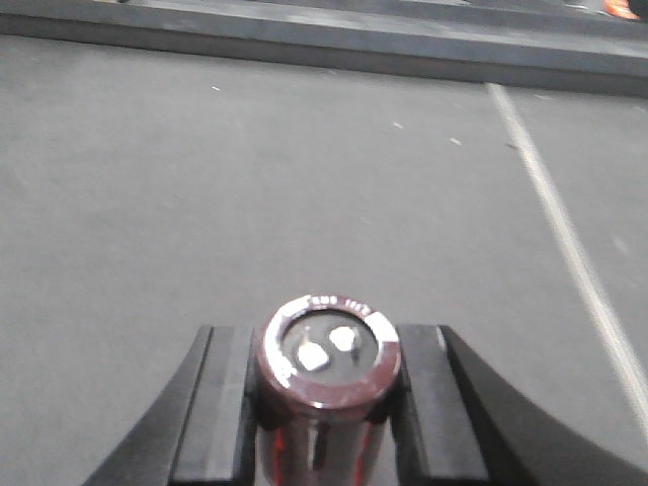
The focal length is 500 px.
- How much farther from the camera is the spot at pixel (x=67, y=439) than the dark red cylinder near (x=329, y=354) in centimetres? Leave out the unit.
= 29.2
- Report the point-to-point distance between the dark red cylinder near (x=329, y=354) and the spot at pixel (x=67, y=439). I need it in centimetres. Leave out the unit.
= 38.1
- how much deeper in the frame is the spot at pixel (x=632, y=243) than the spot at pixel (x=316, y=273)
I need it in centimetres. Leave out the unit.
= 10.5
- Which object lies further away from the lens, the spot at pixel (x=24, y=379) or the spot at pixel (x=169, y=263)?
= spot at pixel (x=169, y=263)
